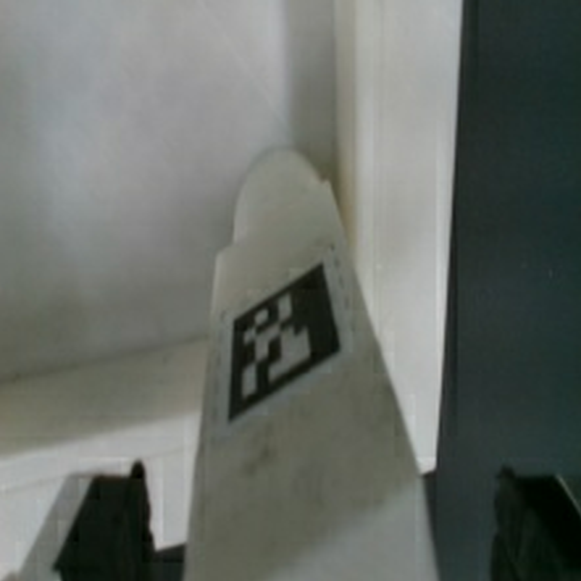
The distance between the lens and the surface at (508, 293) is 0.16 metres.
Seen from the camera, the surface at (356, 445) lies at a depth of 0.06 metres.
From the surface at (74, 74) to the surface at (356, 445) it is 0.11 metres.
From the lens, the surface at (74, 74) is about 0.13 metres away.
In this image, the depth of the surface at (500, 337) is roughly 0.17 metres.
In this image, the depth of the surface at (319, 35) is roughly 0.13 metres.
Looking through the camera, the surface at (400, 319) is about 0.13 metres away.
The straight-line distance between the surface at (24, 450) and the surface at (508, 293) is 0.17 metres.
